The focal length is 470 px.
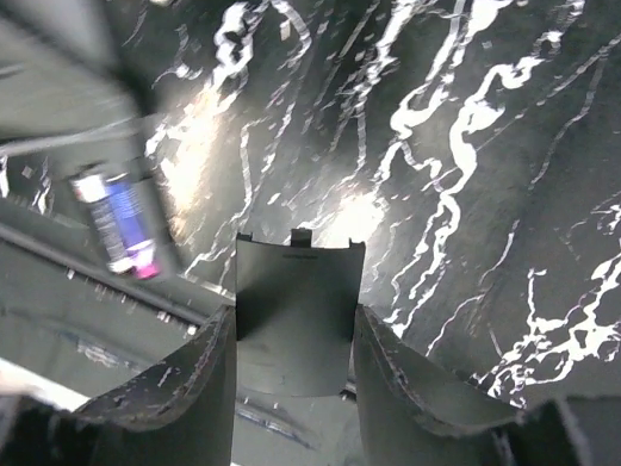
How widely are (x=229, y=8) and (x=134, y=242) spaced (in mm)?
206

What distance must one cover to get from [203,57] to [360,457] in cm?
34.7

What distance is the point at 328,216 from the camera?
0.346m

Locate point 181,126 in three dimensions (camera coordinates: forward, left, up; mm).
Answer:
(342, 94, 77)

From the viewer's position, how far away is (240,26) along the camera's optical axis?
31.6cm

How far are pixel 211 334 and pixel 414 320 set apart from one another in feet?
0.891

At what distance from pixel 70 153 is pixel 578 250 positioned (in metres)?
0.321

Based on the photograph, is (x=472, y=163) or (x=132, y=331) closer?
(x=472, y=163)

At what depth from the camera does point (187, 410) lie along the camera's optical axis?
7.1 cm

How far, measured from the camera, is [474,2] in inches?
11.52

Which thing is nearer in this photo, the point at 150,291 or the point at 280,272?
the point at 280,272

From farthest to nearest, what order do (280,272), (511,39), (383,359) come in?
(511,39), (280,272), (383,359)

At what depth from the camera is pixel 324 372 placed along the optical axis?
0.507ft

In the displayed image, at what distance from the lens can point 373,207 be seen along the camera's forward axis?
1.113 ft

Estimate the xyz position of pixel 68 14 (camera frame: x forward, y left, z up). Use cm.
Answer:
(13.1, 6.8, 6.1)

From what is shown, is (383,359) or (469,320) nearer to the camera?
(383,359)

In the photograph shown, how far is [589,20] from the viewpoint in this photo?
0.287 m

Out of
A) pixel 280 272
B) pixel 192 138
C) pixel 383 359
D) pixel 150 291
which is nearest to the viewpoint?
pixel 383 359

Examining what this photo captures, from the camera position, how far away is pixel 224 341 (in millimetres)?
109

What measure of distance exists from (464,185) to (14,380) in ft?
1.449

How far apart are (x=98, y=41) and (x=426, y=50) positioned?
0.224 meters

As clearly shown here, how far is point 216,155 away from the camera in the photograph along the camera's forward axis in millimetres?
344

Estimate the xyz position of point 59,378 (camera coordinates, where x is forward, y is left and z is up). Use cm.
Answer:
(42.4, 23.5, -13.6)
